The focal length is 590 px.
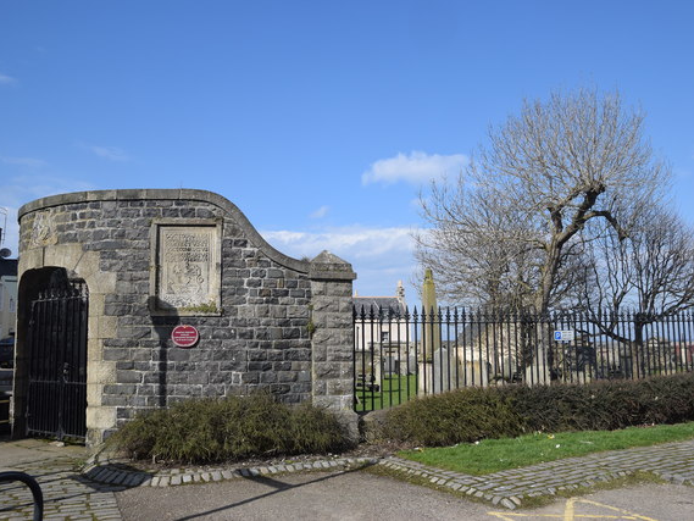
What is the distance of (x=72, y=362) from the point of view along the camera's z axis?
32.9 ft

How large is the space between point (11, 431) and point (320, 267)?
6.47m

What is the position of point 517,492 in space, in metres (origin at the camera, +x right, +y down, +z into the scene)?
(1.78, 2.41, 6.13)

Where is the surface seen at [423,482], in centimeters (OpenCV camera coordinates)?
(89, 258, 688)

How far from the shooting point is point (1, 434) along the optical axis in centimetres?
1082

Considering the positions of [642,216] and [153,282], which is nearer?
[153,282]

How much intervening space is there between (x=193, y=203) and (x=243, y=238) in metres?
0.96

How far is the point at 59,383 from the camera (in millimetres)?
10029

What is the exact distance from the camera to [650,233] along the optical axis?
19319 millimetres

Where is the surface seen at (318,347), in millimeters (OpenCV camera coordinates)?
(-439, 1362, 9348)

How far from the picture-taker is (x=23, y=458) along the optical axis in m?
8.75

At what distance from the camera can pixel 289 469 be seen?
765cm

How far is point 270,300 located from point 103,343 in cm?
257

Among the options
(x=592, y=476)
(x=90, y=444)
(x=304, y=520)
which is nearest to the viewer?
(x=304, y=520)

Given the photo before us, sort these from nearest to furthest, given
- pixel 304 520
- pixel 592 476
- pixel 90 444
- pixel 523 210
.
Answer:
1. pixel 304 520
2. pixel 592 476
3. pixel 90 444
4. pixel 523 210

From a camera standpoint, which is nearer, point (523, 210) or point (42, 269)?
point (42, 269)

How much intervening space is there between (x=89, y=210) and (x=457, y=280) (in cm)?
1244

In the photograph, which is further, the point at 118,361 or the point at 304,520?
the point at 118,361

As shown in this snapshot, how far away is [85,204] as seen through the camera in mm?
9522

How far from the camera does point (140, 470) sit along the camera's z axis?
7.58 meters

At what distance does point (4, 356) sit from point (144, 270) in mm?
25120

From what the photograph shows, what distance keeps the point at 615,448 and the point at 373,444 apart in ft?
11.4

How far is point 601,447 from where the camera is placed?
27.0ft
